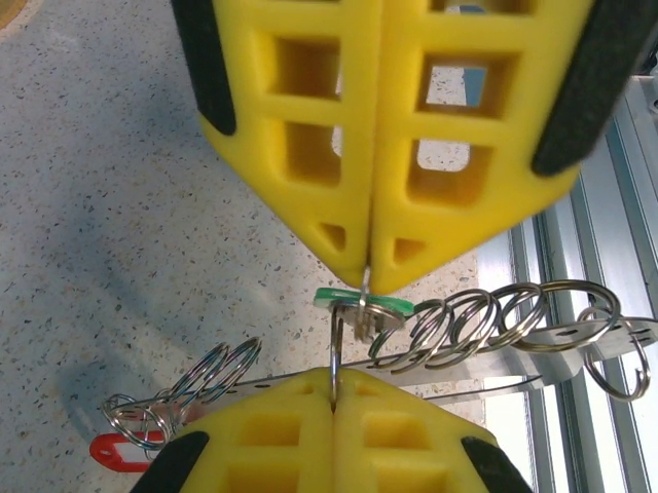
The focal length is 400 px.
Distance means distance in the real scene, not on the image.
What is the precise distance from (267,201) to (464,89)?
255mm

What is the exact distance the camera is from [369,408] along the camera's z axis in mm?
72

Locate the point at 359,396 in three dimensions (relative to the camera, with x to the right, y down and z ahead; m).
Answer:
(0.006, 0.029, 0.077)

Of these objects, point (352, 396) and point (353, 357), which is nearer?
point (352, 396)

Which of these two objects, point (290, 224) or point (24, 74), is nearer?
point (290, 224)

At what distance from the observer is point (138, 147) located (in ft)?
0.863

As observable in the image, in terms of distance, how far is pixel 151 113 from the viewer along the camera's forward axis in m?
0.277

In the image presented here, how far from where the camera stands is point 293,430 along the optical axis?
0.234 ft

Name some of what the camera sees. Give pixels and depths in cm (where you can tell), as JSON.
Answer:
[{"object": "green-tagged key", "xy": [363, 301]}, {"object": "desk", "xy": [122, 205], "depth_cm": 24.2}, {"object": "red-tagged key", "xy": [111, 450], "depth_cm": 16.5}, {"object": "keyring", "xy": [628, 333]}]

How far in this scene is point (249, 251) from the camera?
0.224m

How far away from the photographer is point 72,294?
21.6cm

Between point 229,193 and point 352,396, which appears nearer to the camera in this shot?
point 352,396

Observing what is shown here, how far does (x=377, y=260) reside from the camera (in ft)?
0.212

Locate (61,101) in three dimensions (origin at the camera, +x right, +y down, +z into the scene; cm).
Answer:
(-19.4, -10.5, 28.7)

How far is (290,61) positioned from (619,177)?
25.7 centimetres

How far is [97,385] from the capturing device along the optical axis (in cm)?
19.3

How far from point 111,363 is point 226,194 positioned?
11.0 centimetres

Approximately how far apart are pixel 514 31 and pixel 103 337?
0.734 feet
